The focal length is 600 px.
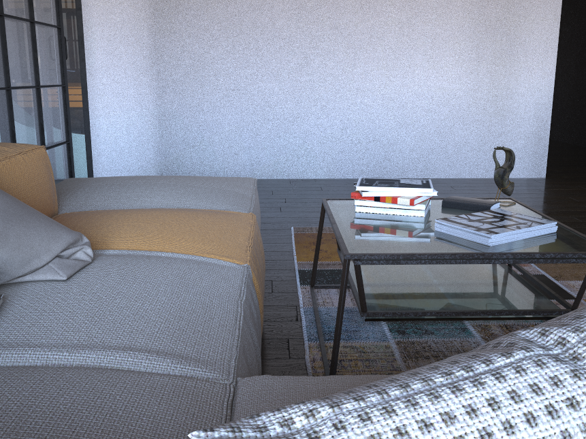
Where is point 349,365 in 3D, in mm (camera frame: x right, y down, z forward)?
(174, 451, 1874)

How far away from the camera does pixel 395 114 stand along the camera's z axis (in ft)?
16.9

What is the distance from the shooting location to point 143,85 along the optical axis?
5.03 metres

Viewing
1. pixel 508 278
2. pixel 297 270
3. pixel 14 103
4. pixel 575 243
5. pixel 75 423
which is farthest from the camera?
pixel 14 103

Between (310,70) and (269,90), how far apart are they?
377 mm

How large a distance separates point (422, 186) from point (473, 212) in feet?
0.70

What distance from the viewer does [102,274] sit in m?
1.42

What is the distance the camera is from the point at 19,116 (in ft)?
10.9

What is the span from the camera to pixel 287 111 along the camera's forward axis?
5118 mm

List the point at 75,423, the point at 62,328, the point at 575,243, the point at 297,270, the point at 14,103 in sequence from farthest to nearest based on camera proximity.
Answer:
1. the point at 14,103
2. the point at 297,270
3. the point at 575,243
4. the point at 62,328
5. the point at 75,423

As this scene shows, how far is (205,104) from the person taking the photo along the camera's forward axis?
5082 millimetres

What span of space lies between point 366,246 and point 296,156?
3544 mm

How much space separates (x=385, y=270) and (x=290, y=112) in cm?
316

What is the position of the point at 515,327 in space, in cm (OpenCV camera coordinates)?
(79, 38, 216)

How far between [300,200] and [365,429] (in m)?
4.01

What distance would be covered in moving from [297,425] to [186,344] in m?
0.83

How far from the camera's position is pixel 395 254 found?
1.65m

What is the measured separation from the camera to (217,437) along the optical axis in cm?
34

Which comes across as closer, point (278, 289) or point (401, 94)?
point (278, 289)

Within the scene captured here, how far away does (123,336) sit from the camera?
1141 mm

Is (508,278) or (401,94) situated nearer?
(508,278)

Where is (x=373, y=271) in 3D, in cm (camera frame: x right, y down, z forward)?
(29, 19, 217)

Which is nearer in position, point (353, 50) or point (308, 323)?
point (308, 323)
